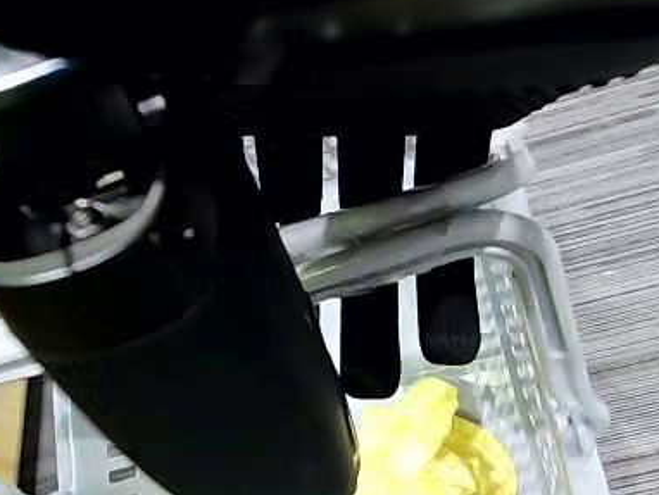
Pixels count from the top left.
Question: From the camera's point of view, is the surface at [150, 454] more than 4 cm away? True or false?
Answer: True

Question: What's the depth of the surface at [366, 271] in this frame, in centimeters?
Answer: Its depth is about 10.6 cm.

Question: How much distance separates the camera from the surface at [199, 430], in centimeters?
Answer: Estimated at 7.4 cm.

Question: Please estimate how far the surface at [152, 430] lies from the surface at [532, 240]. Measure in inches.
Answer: Roughly 3.1 in in a straight line.

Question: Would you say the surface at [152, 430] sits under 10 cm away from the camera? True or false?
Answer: True

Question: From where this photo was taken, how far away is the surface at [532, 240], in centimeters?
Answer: That's 10.4 cm.

